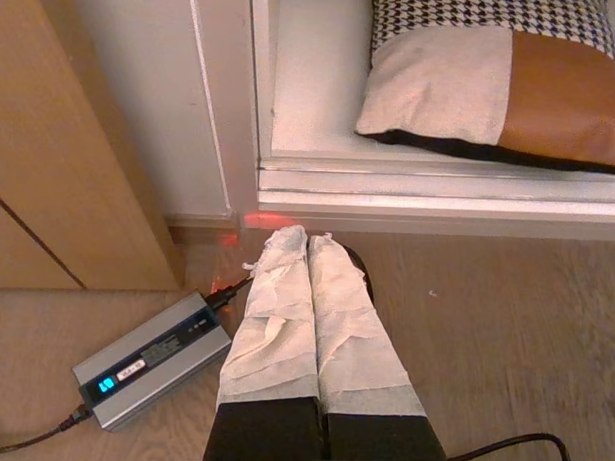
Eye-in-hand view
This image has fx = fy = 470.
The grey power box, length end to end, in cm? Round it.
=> About 21cm, I think.
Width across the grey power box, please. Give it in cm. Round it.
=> My estimate is 10cm.
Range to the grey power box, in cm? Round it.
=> Maybe 66cm.
